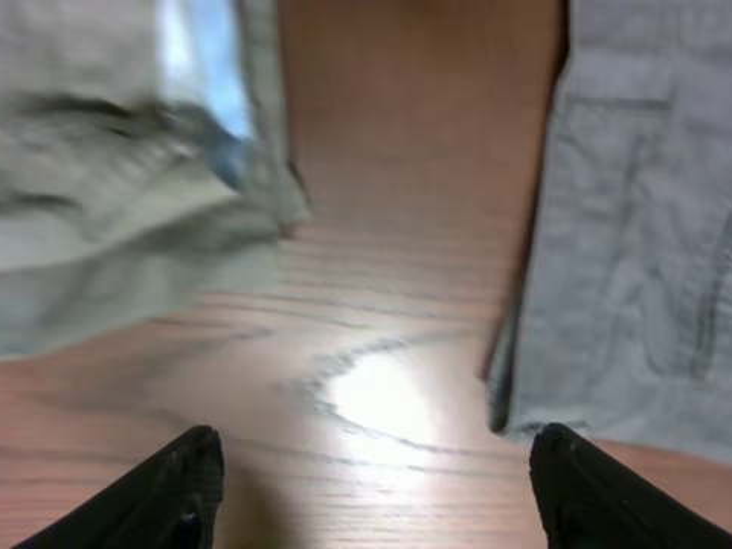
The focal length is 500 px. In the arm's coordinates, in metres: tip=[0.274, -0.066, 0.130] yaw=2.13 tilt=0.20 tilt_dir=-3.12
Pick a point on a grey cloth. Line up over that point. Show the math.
Grey cloth: pixel (682, 342)
Where the gripper would land: (345, 260)
Offset right in the image ≈ 0.178 m
Offset up in the image ≈ -0.046 m
Image right, in the arm's axes = (cos(yaw), sin(yaw)) = (cos(2.13), sin(2.13)) = (-0.531, 0.848)
Image up, in the arm's axes = (-sin(yaw), cos(yaw)) = (-0.848, -0.531)
Move = offset right × image right + offset up × image up = 0.178 × (-0.531, 0.848) + (-0.046) × (-0.848, -0.531) = (-0.056, 0.175) m
Target = tip + move = (0.274, -0.066) + (-0.056, 0.175) = (0.218, 0.109) m
Length of the move = √((-0.056)² + 0.175²) = 0.184 m
Already lined up (within 0.02 m)? 0.184 ≥ 0.02, so no
